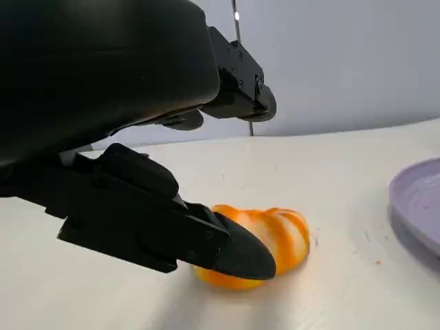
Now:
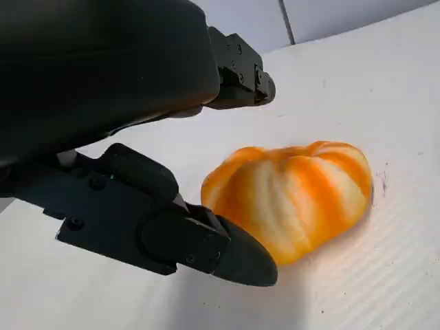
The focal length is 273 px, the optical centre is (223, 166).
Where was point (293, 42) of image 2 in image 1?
[252, 135]
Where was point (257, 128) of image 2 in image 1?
[223, 193]
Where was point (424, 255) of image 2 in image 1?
[340, 286]
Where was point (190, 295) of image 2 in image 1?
[169, 315]
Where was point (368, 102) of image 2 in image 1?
[306, 187]
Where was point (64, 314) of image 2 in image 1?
out of view
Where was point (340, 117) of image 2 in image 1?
[287, 195]
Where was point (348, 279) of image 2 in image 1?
[294, 301]
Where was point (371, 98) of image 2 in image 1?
[308, 185]
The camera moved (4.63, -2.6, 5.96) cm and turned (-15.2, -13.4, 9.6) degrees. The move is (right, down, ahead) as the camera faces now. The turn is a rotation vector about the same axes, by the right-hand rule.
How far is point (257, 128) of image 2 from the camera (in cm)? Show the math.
In image 1: (223, 193)
Lens distortion: small
Corrected for the turn = (223, 193) rotated by (15.2, 13.4, -9.6) degrees = (287, 114)
Disparity in x = 287 - 257 = 30 px
Pixels from centre = 287 - 223 = 64 px
Depth = (focal length * move right - pixels from centre * move ahead) / disparity = (273 * 4.63 - 64 * 5.96) / 30 = (1263.99 - 381.44) / 30 = 882.55 / 30 = 29.4 cm
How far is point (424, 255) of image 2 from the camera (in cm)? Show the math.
In image 1: (340, 286)
Lens distortion: small
Corrected for the turn = (340, 286) rotated by (15.2, 13.4, -9.6) degrees = (428, 190)
Disparity in y = 190 - 255 = -65 px
Pixels from centre = 190 - 166 = 24 px
Depth = (focal length * move down - pixels from centre * move ahead) / disparity = (273 * (-2.6) - 24 * 5.96) / (-65) = (-709.8 - 143.04) / (-65) = -852.84 / (-65) = 13.1 cm
